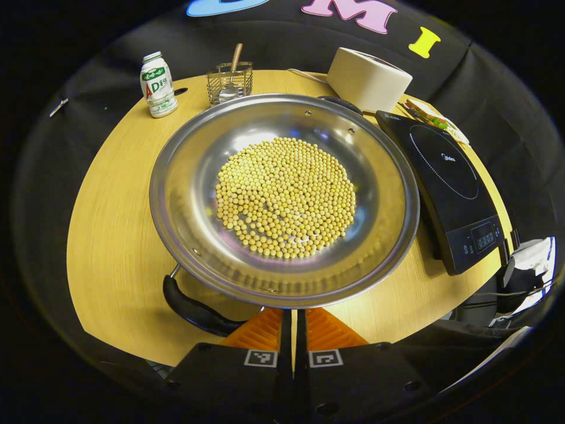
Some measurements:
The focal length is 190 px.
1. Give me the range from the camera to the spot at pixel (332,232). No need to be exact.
about 19 centimeters
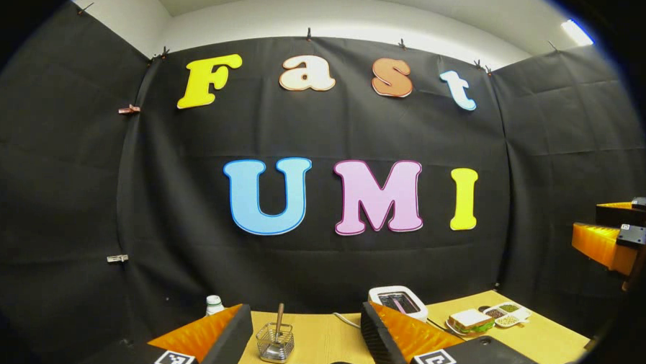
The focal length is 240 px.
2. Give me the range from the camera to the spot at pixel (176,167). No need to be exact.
about 82 centimeters
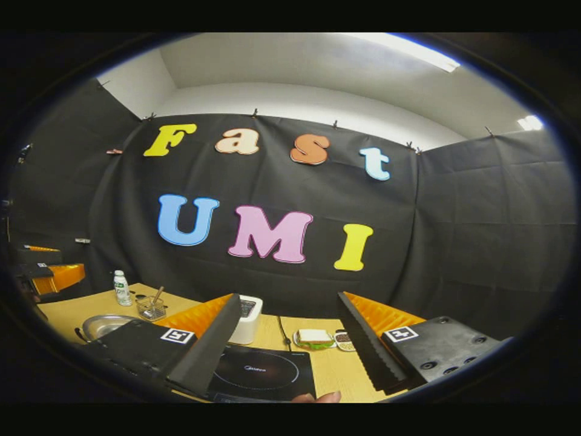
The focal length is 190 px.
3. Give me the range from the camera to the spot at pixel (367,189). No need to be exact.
about 92 centimeters
